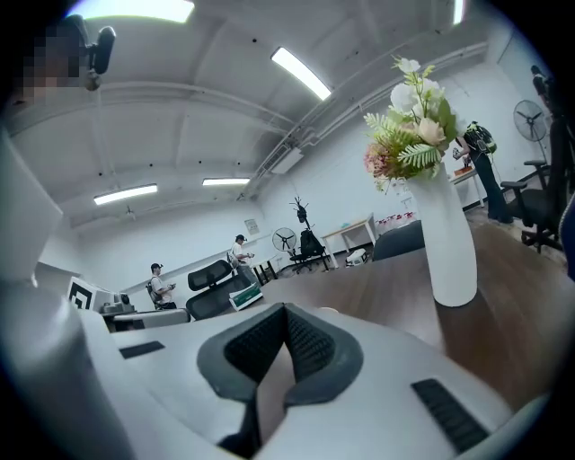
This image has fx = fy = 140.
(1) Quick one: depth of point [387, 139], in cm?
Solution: Approximately 13.2 cm
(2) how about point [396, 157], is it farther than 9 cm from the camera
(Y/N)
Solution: Y
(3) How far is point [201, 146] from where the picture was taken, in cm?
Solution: Approximately 220.1 cm
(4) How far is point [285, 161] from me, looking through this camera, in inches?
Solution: Approximately 123.2 in
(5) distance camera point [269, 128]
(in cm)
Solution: Approximately 241.5 cm
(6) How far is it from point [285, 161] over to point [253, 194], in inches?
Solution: Approximately 80.6 in
